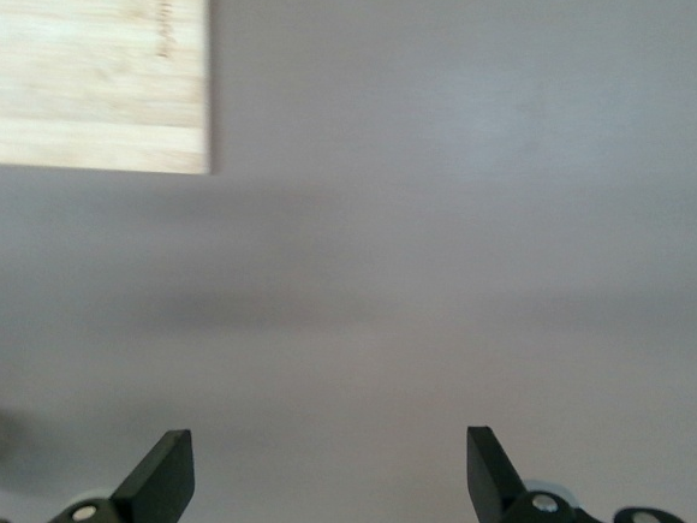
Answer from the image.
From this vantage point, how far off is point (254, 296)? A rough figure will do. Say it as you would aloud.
Forty-one centimetres.

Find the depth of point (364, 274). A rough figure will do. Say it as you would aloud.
Forty centimetres.

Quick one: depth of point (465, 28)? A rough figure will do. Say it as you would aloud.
Thirty-six centimetres.

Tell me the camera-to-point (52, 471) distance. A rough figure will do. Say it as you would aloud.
Forty-five centimetres.

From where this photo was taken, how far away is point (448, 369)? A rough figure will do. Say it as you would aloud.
Forty-two centimetres.

